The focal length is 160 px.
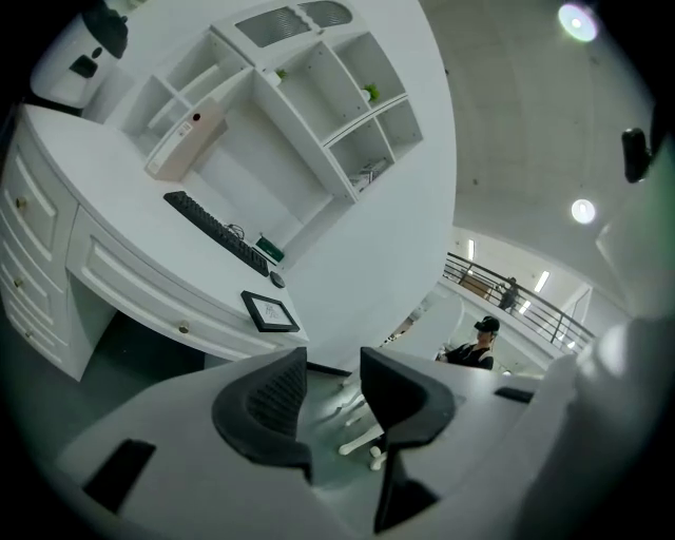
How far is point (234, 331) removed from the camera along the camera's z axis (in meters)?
0.316

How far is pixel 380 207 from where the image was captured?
108.8 centimetres

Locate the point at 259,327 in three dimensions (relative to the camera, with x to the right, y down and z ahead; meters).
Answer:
(-0.157, 0.118, 0.298)

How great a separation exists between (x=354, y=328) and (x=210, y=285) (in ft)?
4.874

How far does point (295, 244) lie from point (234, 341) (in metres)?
0.588

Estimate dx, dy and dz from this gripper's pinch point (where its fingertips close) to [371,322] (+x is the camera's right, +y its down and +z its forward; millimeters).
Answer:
(375, 519, 1562)

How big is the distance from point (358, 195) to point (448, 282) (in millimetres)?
3986

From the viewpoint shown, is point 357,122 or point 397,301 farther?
point 397,301

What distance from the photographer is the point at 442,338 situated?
1.053 metres

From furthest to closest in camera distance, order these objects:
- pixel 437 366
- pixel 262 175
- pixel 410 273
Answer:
pixel 410 273 → pixel 262 175 → pixel 437 366

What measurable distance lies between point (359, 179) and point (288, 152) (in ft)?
1.317

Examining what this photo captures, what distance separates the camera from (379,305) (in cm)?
160.1

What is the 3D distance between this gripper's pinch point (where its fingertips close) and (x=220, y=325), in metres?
0.326

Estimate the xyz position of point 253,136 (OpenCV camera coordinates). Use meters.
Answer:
(-0.409, -0.659, 0.594)

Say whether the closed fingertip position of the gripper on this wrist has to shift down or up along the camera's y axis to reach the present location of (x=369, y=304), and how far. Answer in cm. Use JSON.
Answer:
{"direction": "down", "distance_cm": 28.2}

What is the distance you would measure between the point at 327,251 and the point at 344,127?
2.329ft

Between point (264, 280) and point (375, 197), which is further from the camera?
point (375, 197)

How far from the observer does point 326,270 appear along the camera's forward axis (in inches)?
43.73

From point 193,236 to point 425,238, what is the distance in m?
1.788

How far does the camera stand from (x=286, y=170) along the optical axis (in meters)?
0.745

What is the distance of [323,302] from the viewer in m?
1.220

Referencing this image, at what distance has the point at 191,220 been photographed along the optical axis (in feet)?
1.223

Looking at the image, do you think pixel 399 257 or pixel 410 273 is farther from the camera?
pixel 410 273

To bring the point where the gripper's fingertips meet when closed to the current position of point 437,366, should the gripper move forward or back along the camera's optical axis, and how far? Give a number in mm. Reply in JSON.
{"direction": "back", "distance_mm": 44}

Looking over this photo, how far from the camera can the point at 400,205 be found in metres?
1.163

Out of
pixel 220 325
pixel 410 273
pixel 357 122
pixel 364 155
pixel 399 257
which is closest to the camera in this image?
pixel 220 325

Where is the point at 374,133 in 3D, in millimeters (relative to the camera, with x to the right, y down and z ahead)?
(187, -671, 628)
